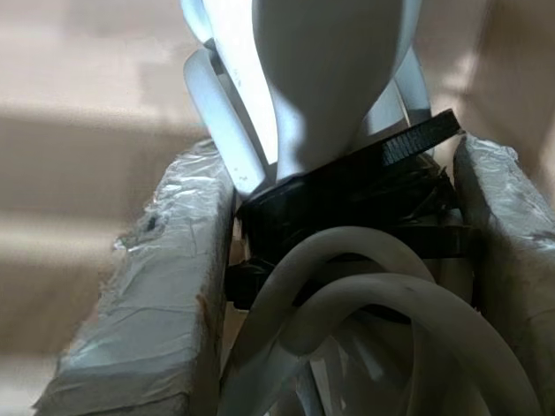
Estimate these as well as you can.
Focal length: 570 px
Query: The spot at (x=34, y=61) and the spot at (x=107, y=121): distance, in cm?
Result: Approx. 5.1 centimetres
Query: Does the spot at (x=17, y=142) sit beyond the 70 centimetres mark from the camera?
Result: No
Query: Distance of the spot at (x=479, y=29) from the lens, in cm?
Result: Approx. 30.6 centimetres
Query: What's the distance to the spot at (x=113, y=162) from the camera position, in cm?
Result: Approx. 34.9 centimetres
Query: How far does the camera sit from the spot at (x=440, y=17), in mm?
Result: Approx. 306 millimetres
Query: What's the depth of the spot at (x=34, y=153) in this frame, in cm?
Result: Approx. 34.6 centimetres
